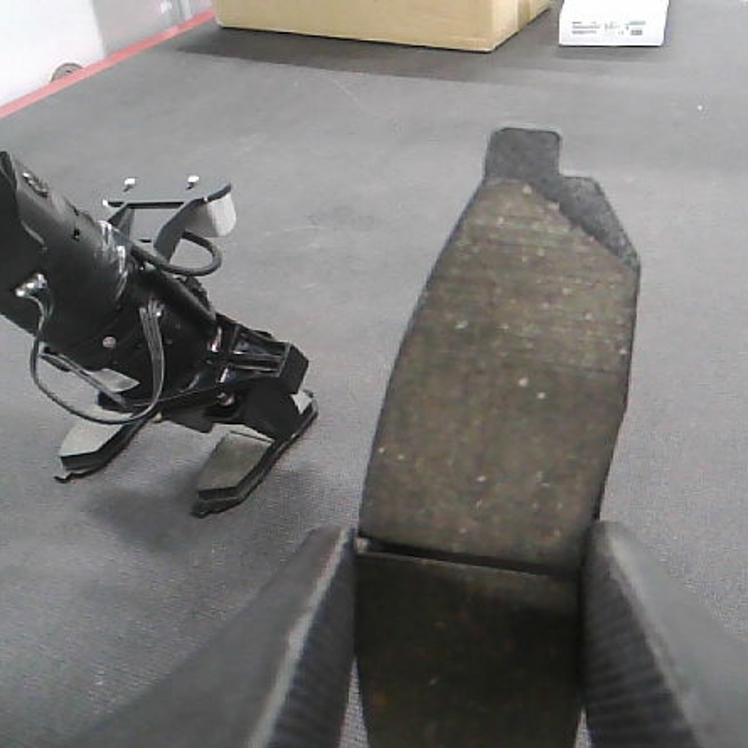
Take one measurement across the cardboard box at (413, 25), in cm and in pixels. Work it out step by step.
True size ≈ 46.6 cm
Endpoints: (221, 25), (526, 25)
Apparent size = 526 - 221 = 305 px
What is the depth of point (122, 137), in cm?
95.2
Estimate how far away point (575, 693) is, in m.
0.119
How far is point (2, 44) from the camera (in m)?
1.064
